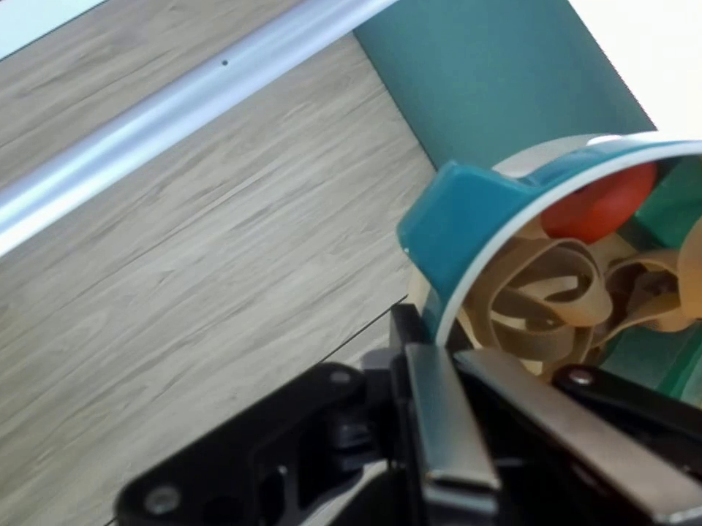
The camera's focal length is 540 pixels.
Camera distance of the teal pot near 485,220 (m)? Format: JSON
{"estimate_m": 0.13}
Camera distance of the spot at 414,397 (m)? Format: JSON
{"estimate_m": 0.10}
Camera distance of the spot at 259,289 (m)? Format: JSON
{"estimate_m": 1.41}
